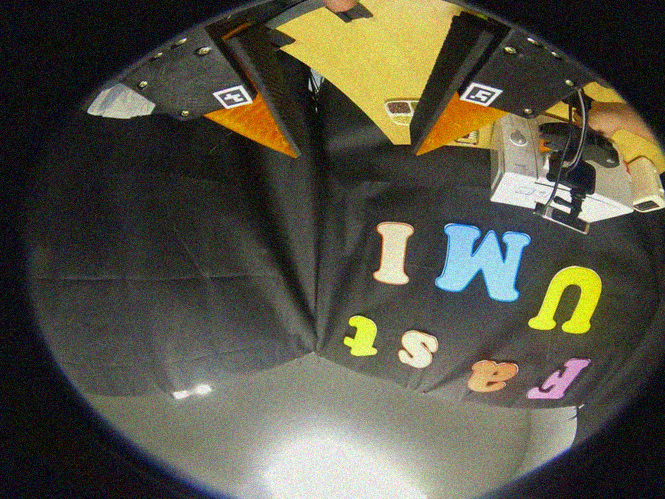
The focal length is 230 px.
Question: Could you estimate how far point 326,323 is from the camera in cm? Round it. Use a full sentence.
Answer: Point 326,323 appears at a camera distance of 117 cm.

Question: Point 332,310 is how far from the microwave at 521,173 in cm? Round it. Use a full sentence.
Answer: A straight line from the microwave at 521,173 to point 332,310 would be 107 cm long.

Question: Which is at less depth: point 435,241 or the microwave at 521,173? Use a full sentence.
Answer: Out of point 435,241 and the microwave at 521,173, closest to the camera is the microwave at 521,173.

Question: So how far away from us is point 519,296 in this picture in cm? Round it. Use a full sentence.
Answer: Along the camera's viewing axis, point 519,296 is 61 cm out.

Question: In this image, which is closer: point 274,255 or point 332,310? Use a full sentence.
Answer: Checking point 274,255 against point 332,310, the one with less depth is point 274,255.

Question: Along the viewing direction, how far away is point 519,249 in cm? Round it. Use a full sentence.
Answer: Point 519,249 sits 61 cm from the camera.

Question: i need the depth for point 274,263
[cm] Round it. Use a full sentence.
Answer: The camera sees point 274,263 at a depth of 94 cm.

